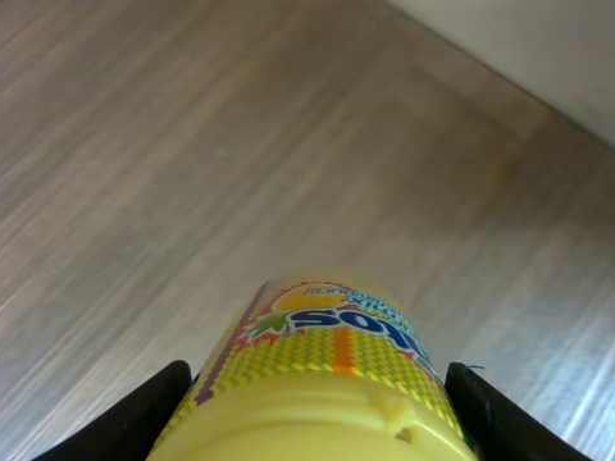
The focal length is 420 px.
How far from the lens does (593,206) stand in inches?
11.29

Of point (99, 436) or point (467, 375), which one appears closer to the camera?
point (99, 436)

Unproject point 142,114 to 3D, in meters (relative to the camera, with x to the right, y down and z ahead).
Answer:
(-0.120, -0.085, 0.306)

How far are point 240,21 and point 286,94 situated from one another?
0.242ft

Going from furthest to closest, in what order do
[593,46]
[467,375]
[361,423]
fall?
[593,46] > [467,375] > [361,423]

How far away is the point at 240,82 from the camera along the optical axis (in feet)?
1.022

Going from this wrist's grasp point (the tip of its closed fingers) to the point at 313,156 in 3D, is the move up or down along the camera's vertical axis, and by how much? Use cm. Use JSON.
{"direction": "up", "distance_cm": 8.7}

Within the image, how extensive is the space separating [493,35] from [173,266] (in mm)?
277

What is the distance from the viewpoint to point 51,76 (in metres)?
0.314

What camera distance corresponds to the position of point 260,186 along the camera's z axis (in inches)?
11.50

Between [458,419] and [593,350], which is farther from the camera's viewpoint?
[593,350]

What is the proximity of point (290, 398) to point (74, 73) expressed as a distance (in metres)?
0.337

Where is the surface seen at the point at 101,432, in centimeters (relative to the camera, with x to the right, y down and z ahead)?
(-3.1, 3.0, 6.3)

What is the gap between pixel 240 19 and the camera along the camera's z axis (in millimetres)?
324

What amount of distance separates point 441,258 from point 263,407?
23.8 cm

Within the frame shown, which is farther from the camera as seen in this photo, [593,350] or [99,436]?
[593,350]

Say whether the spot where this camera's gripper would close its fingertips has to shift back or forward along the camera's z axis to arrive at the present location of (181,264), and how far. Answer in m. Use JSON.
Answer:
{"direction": "forward", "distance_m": 0.185}

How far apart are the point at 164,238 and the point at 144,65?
13.7cm

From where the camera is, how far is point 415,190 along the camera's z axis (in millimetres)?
290

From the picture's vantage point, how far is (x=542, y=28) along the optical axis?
0.866 ft

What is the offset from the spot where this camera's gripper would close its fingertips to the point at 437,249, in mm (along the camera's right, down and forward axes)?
(86, -22, 186)

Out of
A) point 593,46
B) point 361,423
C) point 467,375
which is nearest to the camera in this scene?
point 361,423

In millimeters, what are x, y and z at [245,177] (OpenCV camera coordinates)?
(-44, -37, 294)

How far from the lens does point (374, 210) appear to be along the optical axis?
11.31 inches

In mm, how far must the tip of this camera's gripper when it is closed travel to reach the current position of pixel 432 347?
193

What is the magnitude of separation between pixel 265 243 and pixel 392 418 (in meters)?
0.226

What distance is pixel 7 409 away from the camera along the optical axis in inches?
10.23
